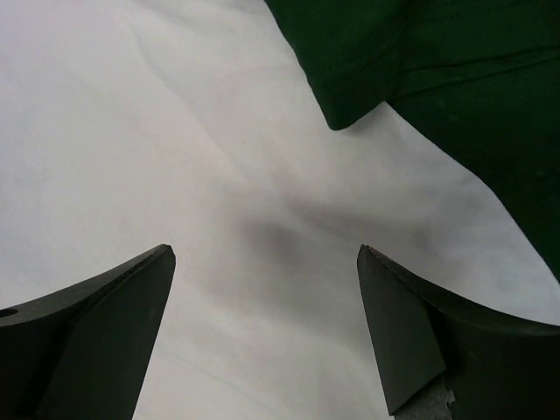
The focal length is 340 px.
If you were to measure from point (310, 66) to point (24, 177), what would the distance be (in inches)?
10.02

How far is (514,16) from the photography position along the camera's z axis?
5.81 inches

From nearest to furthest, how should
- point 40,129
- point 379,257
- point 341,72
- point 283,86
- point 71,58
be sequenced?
point 379,257 → point 341,72 → point 283,86 → point 71,58 → point 40,129

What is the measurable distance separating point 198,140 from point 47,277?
0.681 feet

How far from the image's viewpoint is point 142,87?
21.8 cm

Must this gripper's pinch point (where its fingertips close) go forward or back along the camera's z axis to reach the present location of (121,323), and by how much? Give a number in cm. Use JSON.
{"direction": "back", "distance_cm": 4.9}

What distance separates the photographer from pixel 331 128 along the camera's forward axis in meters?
0.17

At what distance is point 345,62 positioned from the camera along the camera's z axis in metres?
0.15

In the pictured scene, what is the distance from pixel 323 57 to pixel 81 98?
17.9 cm

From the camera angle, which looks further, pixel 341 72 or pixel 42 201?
pixel 42 201

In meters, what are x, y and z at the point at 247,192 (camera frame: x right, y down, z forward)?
(-0.021, -0.014, 0.217)

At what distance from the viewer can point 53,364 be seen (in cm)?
7.1

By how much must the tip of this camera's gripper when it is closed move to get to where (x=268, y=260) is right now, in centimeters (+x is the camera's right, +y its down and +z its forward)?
(-0.2, 1.3, 7.8)

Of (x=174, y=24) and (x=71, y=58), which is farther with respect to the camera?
(x=71, y=58)

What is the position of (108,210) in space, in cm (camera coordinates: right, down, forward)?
(-13.0, -0.4, 25.7)

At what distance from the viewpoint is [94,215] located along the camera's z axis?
10.35 inches

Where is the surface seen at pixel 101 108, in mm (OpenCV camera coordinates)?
(-123, -73, 233)

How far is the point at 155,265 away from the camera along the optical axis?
127 mm

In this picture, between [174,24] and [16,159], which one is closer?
[174,24]

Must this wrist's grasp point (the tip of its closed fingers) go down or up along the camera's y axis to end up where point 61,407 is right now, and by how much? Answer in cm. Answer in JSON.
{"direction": "down", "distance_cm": 2.7}

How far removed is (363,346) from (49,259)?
27.1cm

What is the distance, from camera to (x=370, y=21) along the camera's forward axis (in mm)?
144

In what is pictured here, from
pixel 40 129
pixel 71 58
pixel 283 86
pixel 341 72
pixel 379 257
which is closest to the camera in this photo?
pixel 379 257

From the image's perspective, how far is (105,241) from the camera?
26.7cm

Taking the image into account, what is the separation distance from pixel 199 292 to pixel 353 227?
125mm

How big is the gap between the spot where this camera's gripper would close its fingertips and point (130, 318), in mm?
61

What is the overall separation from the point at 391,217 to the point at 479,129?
0.204 ft
